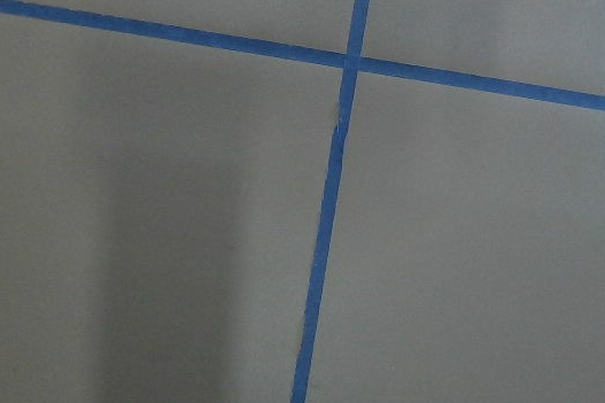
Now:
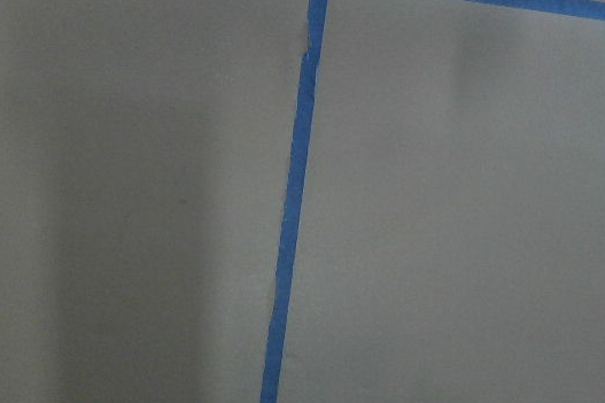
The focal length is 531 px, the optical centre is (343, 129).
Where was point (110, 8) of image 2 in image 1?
[182, 88]
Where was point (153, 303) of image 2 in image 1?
[199, 335]
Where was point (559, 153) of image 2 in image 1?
[545, 214]
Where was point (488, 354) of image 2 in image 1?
[486, 391]
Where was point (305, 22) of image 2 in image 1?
[337, 102]
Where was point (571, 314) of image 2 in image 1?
[558, 356]
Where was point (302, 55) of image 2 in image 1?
[333, 128]
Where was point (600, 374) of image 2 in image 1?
out of view
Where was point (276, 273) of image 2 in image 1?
[304, 312]
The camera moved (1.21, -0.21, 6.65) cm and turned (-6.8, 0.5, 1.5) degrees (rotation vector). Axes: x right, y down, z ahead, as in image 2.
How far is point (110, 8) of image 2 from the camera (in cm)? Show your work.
Same point in image 1: (182, 88)
Lens distortion: small
Without the rotation = (182, 88) rotated by (6.8, -0.5, -1.5) degrees = (172, 28)
Disparity in x = 172 - 110 = 62 px
Pixels from centre = 172 - 343 = -171 px
Depth = (focal length × move right - pixels from centre × move ahead) / disparity = (531 × 1.21 - (-171) × 6.65) / 62 = (642.51 - (-1137.15)) / 62 = 1779.66 / 62 = 28.7 cm
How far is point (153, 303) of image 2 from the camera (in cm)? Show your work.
Same point in image 1: (199, 335)
Lens distortion: small
Without the rotation = (199, 335) rotated by (6.8, -0.5, -1.5) degrees = (204, 269)
Disparity in x = 204 - 153 = 51 px
Pixels from centre = 204 - 343 = -139 px
Depth = (focal length × move right - pixels from centre × move ahead) / disparity = (531 × 1.21 - (-139) × 6.65) / 51 = (642.51 - (-924.35)) / 51 = 1566.86 / 51 = 30.7 cm
